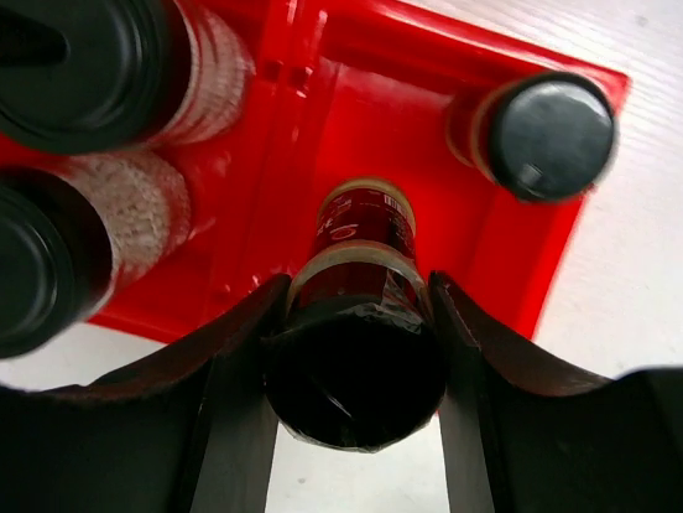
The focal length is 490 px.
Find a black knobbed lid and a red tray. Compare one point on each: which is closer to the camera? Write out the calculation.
Black knobbed lid: at (45, 243), depth: about 15.0 cm
Red tray: at (364, 72), depth: about 24.7 cm
Depths: 15.0 < 24.7
Closer: black knobbed lid
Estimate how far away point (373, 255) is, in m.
0.124
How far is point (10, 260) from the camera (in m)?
0.150
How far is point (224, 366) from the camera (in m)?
0.081
